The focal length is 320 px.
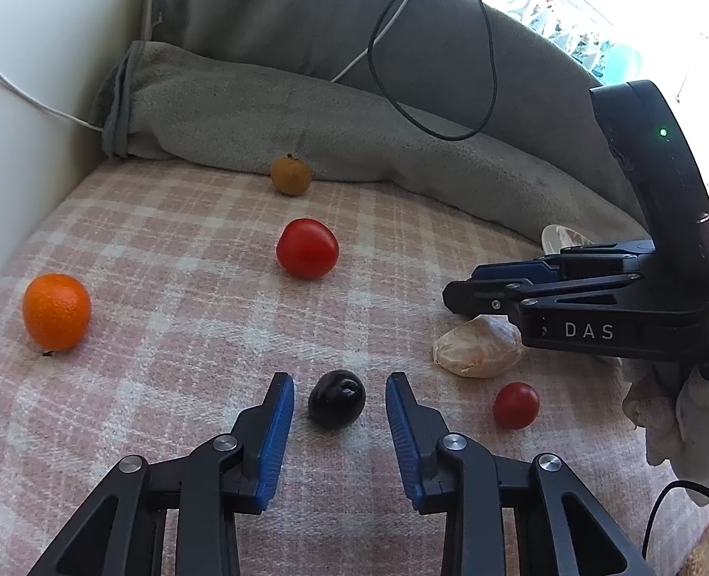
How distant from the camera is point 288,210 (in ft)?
0.69

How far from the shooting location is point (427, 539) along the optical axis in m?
0.10

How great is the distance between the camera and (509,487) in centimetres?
6.3

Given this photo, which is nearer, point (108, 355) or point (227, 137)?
point (108, 355)

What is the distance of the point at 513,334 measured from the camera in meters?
0.16

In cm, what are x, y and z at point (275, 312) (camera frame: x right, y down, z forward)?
(-3.9, 1.2, 15.5)

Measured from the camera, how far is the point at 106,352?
0.364ft

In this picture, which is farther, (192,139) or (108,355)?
(192,139)

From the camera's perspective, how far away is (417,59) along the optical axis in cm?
22.6

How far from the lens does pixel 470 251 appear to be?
246 millimetres

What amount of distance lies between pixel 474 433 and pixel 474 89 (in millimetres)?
277

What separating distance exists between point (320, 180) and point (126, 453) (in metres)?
0.23

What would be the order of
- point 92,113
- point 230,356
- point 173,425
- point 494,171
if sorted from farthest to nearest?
point 494,171 → point 92,113 → point 230,356 → point 173,425

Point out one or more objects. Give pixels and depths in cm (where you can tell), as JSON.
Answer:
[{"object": "pink plaid blanket", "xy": [189, 275], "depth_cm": 15.3}, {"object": "white wall", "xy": [5, 107]}]

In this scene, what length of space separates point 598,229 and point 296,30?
1.254 ft

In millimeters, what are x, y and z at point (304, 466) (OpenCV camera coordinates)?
(-18, 68, 109)

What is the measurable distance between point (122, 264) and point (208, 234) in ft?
0.18

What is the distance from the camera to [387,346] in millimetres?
162
